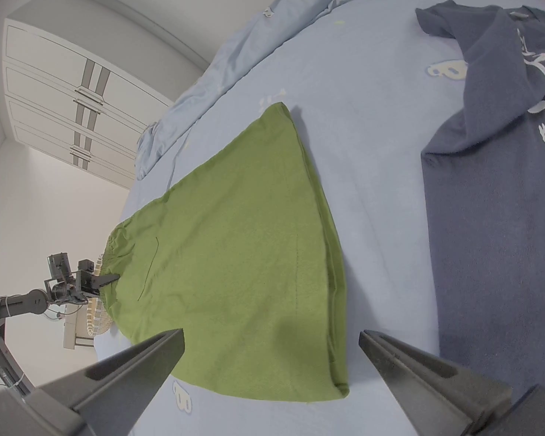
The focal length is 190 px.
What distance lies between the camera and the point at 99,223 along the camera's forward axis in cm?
224.4

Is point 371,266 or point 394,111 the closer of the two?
point 371,266

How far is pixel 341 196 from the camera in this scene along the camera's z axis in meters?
0.133

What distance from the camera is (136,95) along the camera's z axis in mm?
954

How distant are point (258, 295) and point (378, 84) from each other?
213 mm

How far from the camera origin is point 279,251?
0.464 ft

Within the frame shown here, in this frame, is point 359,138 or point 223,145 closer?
point 359,138

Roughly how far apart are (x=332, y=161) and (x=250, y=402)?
201 millimetres

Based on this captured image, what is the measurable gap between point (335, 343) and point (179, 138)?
2.282ft

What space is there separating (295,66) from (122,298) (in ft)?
1.676

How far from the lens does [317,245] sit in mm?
119

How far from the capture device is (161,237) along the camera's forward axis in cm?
29.8

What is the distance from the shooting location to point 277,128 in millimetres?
203

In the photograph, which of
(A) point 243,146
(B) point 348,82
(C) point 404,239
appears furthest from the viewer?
(A) point 243,146

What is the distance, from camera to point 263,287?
12.8 cm

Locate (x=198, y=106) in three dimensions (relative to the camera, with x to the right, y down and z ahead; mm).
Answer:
(-222, -343, 526)

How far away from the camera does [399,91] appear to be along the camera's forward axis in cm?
13.3

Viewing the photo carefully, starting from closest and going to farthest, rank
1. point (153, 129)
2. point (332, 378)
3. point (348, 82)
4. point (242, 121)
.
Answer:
point (332, 378)
point (348, 82)
point (242, 121)
point (153, 129)

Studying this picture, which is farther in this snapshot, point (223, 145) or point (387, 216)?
point (223, 145)

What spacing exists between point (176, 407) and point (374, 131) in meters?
0.354

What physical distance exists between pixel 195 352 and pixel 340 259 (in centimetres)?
13.8

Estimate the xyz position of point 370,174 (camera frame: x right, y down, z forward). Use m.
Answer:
(0.068, -0.031, 0.125)

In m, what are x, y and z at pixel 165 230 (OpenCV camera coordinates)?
(-0.179, 0.018, 0.296)
